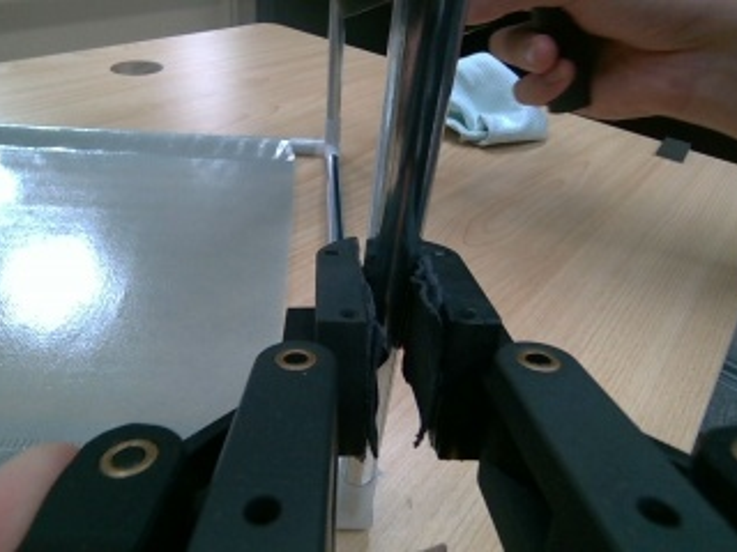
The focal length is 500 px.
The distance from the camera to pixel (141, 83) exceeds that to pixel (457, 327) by 0.359 m.
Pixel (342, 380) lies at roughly 0.081 m from the camera.
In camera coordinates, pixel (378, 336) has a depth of 0.095 m.
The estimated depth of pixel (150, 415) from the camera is 0.175 m.
